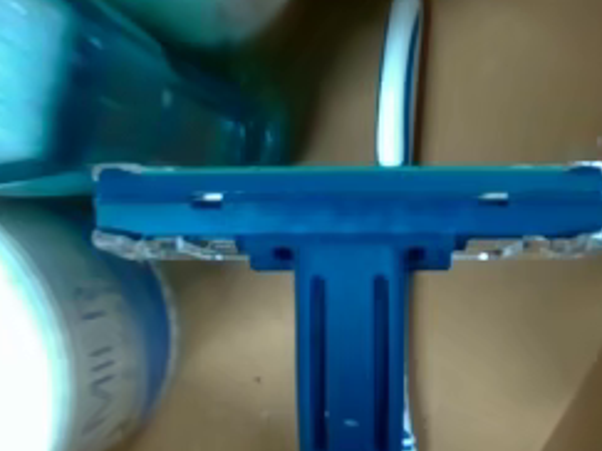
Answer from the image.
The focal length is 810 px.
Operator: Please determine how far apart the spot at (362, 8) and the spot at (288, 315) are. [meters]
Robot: 0.087
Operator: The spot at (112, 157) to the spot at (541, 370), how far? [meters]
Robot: 0.141
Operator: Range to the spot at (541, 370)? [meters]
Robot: 0.217
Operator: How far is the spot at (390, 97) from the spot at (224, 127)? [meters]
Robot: 0.060
